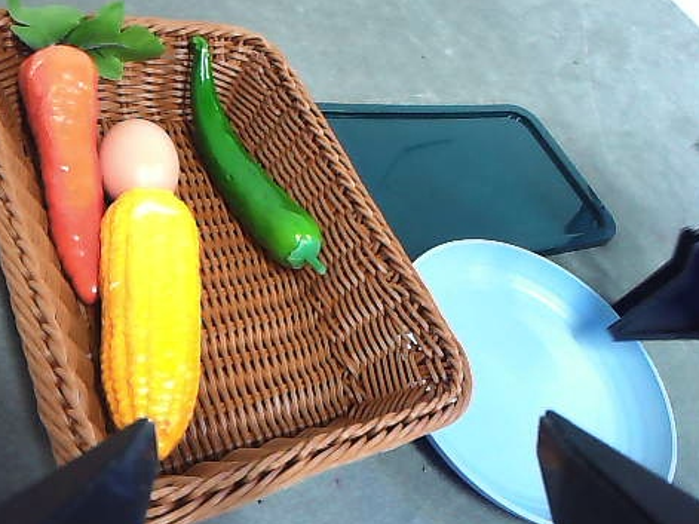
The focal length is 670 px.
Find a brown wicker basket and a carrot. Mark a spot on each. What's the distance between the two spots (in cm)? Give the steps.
Brown wicker basket: at (353, 358), depth ≈ 37.7 cm
Carrot: at (66, 159), depth ≈ 34.5 cm
Offset in the image plane ≈ 18.1 cm
Depth offset = 37.7 − 34.5 = 3.2 cm
Distance = √(offset in the image plane² + depth offset²) = √(18.1² + 3.2²) = 18.4 cm
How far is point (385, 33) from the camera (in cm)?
65.5
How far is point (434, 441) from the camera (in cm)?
36.7
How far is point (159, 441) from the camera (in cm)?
27.9
